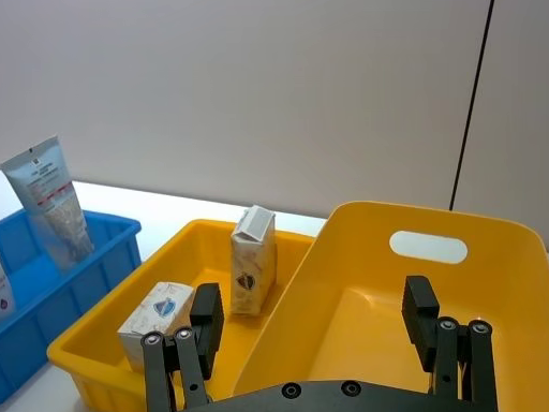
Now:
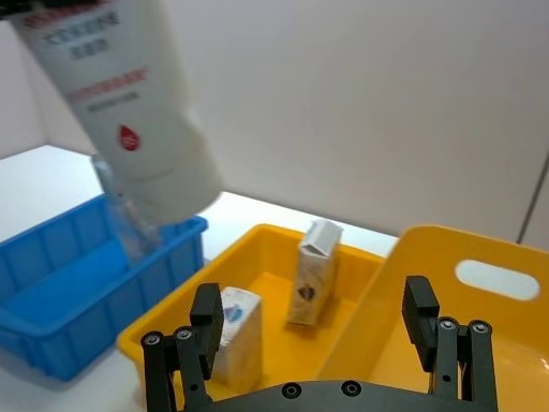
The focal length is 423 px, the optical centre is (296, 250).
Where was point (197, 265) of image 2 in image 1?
[133, 266]
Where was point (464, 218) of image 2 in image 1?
[395, 193]
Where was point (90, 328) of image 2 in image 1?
[20, 345]
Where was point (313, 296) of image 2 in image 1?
[253, 284]
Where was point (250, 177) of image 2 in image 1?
[183, 175]
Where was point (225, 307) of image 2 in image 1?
[157, 302]
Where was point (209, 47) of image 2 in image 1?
[123, 45]
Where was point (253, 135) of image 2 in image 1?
[180, 132]
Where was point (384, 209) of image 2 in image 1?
[319, 193]
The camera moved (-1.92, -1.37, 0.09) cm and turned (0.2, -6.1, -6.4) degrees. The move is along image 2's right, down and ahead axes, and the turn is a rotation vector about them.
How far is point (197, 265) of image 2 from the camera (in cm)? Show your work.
In image 1: (133, 266)
Lens distortion: small
With the camera's turn undone = (133, 266) rotated by (-0.2, 6.1, 6.4) degrees = (182, 252)
Disparity in x = 182 - 197 = -15 px
Pixels from centre = 182 - 296 = -114 px
Depth = (focal length × move right - pixels from centre × move ahead) / disparity = (423 × (-1.92) - (-114) × 0.09) / (-15) = (-812.16 - (-10.26)) / (-15) = -801.9 / (-15) = 53.5 cm
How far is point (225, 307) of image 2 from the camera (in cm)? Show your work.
In image 1: (157, 302)
Lens distortion: small
With the camera's turn undone = (157, 302) rotated by (-0.2, 6.1, 6.4) degrees = (200, 289)
Disparity in x = 200 - 225 = -25 px
Pixels from centre = 200 - 296 = -96 px
Depth = (focal length × move right - pixels from centre × move ahead) / disparity = (423 × (-1.92) - (-96) × 0.09) / (-25) = (-812.16 - (-8.64)) / (-25) = -803.52 / (-25) = 32.1 cm
